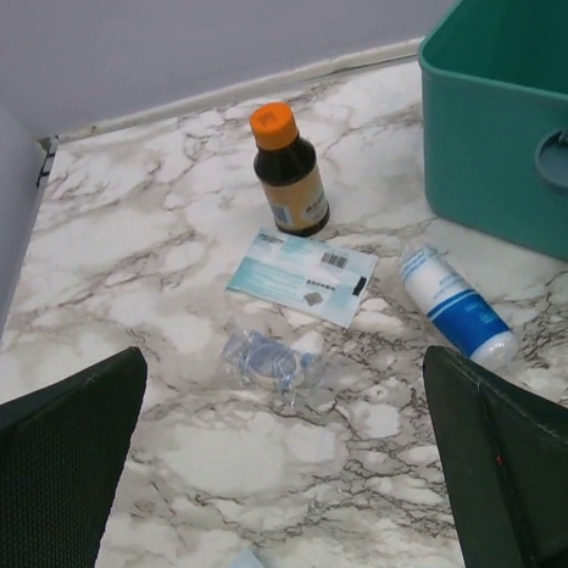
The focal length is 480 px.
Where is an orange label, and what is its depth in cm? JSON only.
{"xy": [299, 204], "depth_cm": 34.5}
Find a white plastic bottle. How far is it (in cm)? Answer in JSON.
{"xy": [456, 310], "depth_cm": 27.7}
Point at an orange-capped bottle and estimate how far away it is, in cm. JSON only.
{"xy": [285, 161], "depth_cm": 31.7}
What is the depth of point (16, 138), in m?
0.512
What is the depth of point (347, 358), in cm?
31.6
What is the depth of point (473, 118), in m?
0.263
